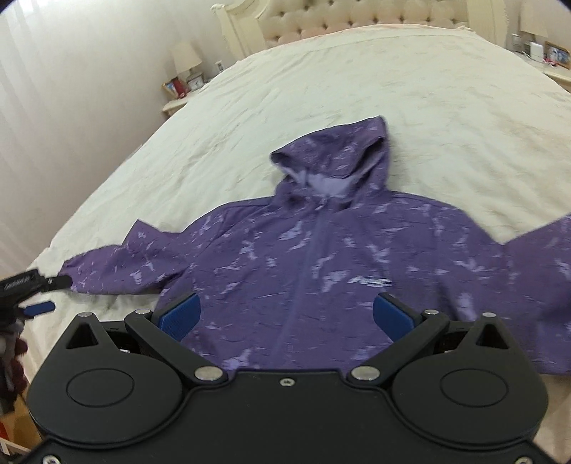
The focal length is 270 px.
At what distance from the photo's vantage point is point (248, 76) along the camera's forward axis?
1023mm

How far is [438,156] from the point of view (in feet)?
1.253

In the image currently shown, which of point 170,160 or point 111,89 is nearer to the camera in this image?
point 170,160

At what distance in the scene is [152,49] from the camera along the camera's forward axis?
4.004 ft

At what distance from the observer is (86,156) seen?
107.8cm

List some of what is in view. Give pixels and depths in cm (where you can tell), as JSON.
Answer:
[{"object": "white curtain", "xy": [54, 107]}, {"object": "cream bed", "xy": [357, 79]}, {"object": "purple patterned hooded jacket", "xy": [321, 257], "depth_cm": 33.2}]

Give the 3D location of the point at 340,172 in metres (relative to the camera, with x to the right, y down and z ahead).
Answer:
(0.084, -0.109, 0.415)

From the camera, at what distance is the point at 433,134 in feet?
1.389

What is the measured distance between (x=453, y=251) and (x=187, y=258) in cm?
35.4

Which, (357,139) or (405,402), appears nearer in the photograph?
(405,402)

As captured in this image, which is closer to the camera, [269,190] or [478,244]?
[478,244]

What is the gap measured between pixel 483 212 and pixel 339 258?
0.212 metres

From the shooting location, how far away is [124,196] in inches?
24.45

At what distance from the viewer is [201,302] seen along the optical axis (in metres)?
0.332

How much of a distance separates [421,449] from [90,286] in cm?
53.8

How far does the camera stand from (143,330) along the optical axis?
75 mm

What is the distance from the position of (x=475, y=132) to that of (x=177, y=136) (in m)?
0.847

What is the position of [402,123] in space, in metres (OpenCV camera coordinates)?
(0.235, -0.242, 0.479)
